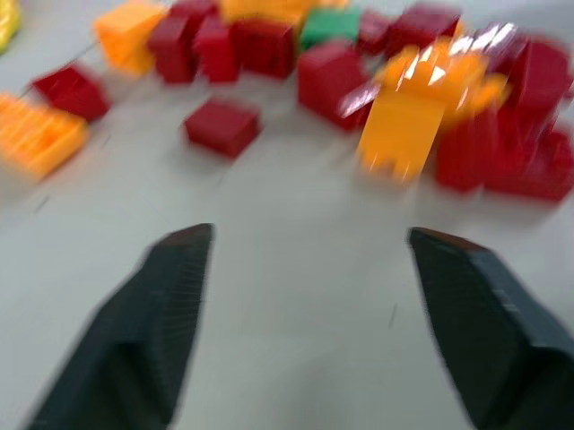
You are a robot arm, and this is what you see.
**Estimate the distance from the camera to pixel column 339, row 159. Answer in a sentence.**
The image puts pixel column 339, row 159 at a depth of 187 mm.

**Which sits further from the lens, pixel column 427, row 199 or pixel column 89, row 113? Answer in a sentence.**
From the camera's viewpoint, the farther of pixel column 89, row 113 and pixel column 427, row 199 is pixel column 89, row 113.

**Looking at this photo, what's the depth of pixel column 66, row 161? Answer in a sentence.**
As far as I can tell, pixel column 66, row 161 is 198 mm from the camera.

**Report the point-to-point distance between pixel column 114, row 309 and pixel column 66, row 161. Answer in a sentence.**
distance from pixel column 114, row 309 to pixel column 66, row 161 is roughly 169 mm

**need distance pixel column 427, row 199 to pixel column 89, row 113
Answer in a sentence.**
Pixel column 89, row 113 lies at a distance from pixel column 427, row 199 of about 202 mm.

